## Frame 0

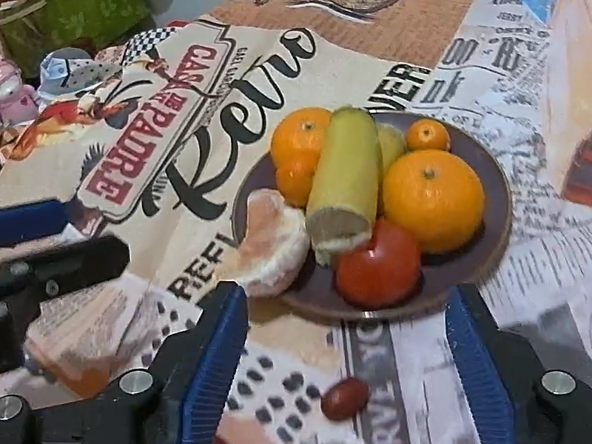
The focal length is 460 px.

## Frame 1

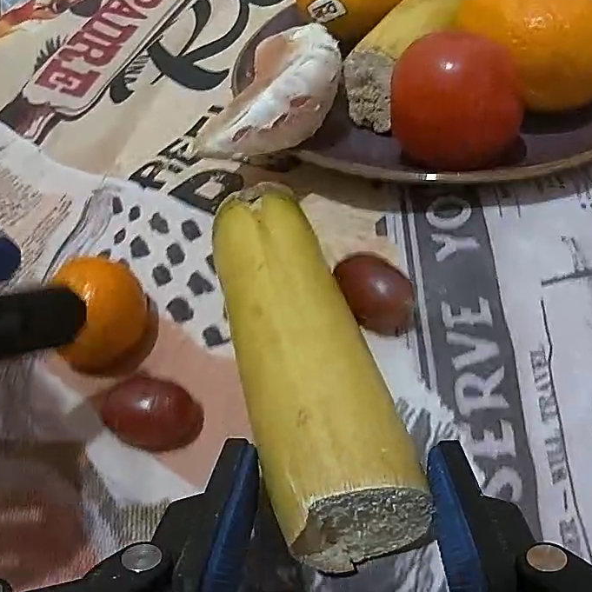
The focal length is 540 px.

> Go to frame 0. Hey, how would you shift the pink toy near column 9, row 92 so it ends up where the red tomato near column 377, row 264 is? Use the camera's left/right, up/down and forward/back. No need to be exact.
right: 75 cm, down: 24 cm, back: 55 cm
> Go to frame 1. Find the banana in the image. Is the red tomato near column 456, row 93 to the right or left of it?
right
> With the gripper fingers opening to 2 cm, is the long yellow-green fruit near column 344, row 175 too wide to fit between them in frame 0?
yes
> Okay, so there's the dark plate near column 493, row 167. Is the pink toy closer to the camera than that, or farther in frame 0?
farther
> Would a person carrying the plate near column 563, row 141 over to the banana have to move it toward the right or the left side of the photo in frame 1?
left
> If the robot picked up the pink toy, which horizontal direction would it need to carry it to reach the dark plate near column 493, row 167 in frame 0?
right
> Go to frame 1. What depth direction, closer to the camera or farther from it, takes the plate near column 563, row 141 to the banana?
closer
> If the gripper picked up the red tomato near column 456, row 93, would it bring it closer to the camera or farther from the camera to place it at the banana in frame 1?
closer
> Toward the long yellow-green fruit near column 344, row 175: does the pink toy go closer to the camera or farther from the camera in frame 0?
closer
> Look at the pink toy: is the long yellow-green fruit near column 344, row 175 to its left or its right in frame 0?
right
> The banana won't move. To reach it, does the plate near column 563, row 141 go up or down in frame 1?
down
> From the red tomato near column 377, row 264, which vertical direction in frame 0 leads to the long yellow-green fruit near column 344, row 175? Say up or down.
up
